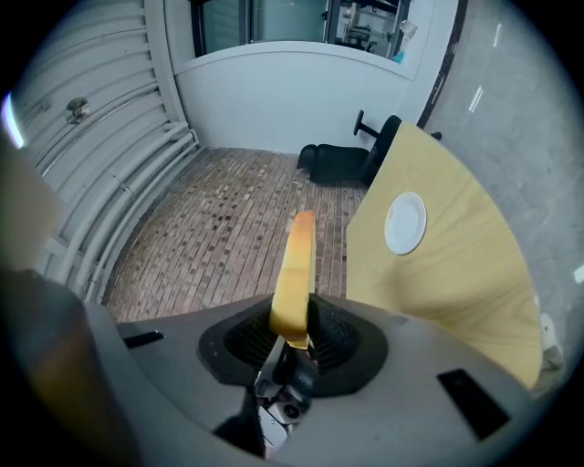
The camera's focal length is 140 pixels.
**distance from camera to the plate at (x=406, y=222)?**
28.3 cm

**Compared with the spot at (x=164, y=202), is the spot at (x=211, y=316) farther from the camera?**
no

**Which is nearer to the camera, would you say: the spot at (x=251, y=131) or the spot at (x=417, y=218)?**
the spot at (x=417, y=218)

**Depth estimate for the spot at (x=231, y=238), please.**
91.3 cm

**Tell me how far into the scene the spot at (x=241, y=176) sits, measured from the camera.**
127.3 cm

